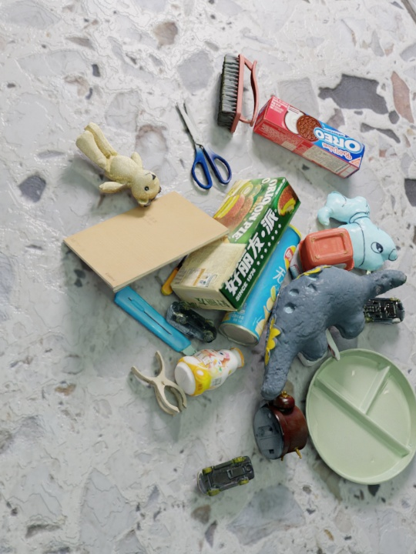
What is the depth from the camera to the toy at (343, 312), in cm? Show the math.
Edge pixels: (262, 384), (406, 277)
True span across the line of sight ~ 29.5 cm
Apparent span = sqrt((406 - 262)**2 + (384 - 277)**2) = 179 px
Focal length ~ 710 px
Depth = focal length * true span / apparent span = 710 * 29.5 / 179 = 117.0 cm
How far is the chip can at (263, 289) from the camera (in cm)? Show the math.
Edge pixels: (296, 228), (234, 342)
True span across the line of sight ~ 21.5 cm
Apparent span = sqrt((296 - 234)**2 + (342 - 228)**2) = 130 px
Depth = focal length * true span / apparent span = 710 * 21.5 / 130 = 117.4 cm
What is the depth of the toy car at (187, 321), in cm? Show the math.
Edge pixels: (169, 306), (213, 340)
True span across the line of sight ~ 8.8 cm
Apparent span = sqrt((213 - 169)**2 + (340 - 306)**2) = 56 px
Depth = focal length * true span / apparent span = 710 * 8.8 / 56 = 111.6 cm
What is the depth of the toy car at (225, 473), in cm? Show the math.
Edge pixels: (197, 485), (253, 467)
True span across the line of sight ~ 8.8 cm
Apparent span = sqrt((253 - 197)**2 + (485 - 467)**2) = 59 px
Depth = focal length * true span / apparent span = 710 * 8.8 / 59 = 105.9 cm
